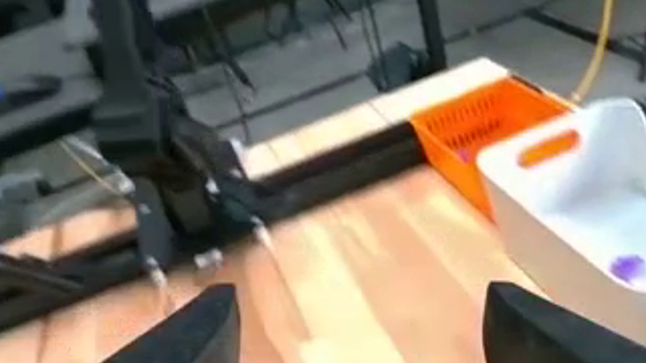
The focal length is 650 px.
The fingertips would draw level with the tiny purple trinket located at column 634, row 265 after a forward move of 0.328 metres.
